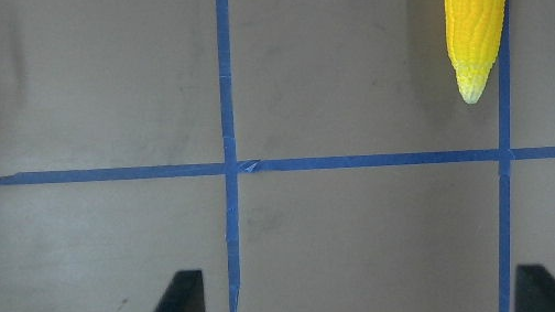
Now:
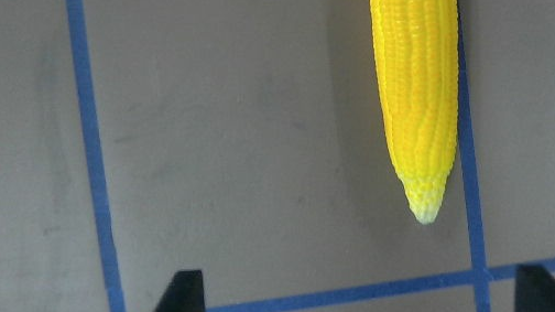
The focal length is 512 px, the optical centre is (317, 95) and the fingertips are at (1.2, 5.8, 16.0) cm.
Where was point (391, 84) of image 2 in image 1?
out of view
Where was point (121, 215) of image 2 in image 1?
[239, 81]
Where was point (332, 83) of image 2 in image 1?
out of view
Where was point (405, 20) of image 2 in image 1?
out of view
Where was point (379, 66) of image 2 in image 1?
out of view
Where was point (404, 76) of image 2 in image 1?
out of view
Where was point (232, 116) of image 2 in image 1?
[329, 14]
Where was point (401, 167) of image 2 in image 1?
[457, 56]
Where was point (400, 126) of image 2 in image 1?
[460, 24]
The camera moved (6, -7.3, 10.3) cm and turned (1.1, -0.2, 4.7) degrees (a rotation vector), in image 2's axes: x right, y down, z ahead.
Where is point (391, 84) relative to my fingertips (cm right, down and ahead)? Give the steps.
Same point in image 1: out of view, so can't triangulate
Estimated depth ≈ 29.1 cm
Right of the camera = (x - centre x) · depth / focal length = (391 - 317) · 29.1 / 512 = 4.2 cm
Down from the camera = (y - centre y) · depth / focal length = (84 - 95) · 29.1 / 512 = -0.6 cm
From the fingertips = (right, down, depth) - fingertips = (4.2, -0.6, 29.1) - (1.2, 5.8, 16.0) = (3.0, -6.4, 13.1) cm
Is that point where the fingertips would close? no
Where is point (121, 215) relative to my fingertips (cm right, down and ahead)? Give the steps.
Same point in image 1: (239, 81)
Lens distortion: small
Without the rotation = (239, 81) rotated by (-1.1, 0.2, -4.7) degrees = (240, 97)
Shift in x = 240 - 121 = 119 px
Pixels from centre = 240 - 317 = -77 px
Depth = (focal length · move right - pixels from centre · move ahead) / shift = (512 · 6 - (-77) · 10.3) / 119 = (3072 - (-793.1)) / 119 = 3865.1 / 119 = 32.5 cm
Right of the camera = (x - centre x) · depth / focal length = (121 - 317) · 32.5 / 512 = -12.4 cm
Down from the camera = (y - centre y) · depth / focal length = (215 - 95) · 32.5 / 512 = 7.6 cm
From the fingertips = (right, down, depth) - fingertips = (-12.4, 7.6, 32.5) - (1.2, 5.8, 16.0) = (-13.6, 1.8, 16.5) cm
Is that point where the fingertips would close? no
